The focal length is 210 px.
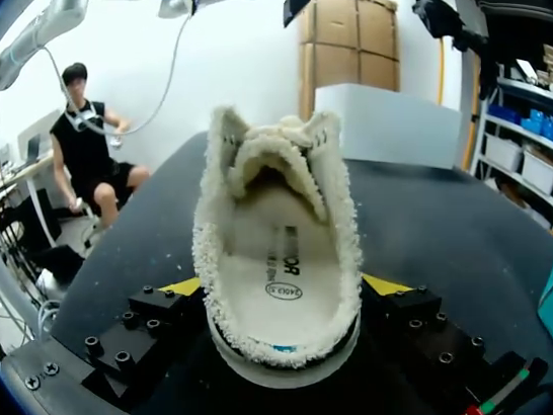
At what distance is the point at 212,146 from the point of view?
0.353ft

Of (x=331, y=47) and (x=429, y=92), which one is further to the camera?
(x=429, y=92)

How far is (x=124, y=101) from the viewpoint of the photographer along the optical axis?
1278 millimetres

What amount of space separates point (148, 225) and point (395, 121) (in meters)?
0.421

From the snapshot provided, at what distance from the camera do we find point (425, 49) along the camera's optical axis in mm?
1147

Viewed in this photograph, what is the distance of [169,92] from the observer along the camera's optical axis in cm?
132.3

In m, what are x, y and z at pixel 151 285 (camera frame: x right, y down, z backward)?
(-0.089, 0.055, -0.126)

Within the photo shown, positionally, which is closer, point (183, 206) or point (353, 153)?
point (183, 206)

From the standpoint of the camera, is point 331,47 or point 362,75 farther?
point 362,75

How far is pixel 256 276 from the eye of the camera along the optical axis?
0.102 meters

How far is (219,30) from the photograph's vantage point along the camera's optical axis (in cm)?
112.2

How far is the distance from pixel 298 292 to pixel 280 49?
5.354 ft

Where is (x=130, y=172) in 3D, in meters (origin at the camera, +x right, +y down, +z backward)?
(-0.892, -0.205, -1.072)

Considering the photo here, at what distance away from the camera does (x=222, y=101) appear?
4.591 feet

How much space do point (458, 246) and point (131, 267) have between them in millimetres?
295

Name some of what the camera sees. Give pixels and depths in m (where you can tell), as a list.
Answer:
- pale insole [282, 276]: 0.104 m
- shoe [277, 165]

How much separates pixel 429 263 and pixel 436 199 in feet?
0.490

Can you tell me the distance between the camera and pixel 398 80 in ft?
4.245
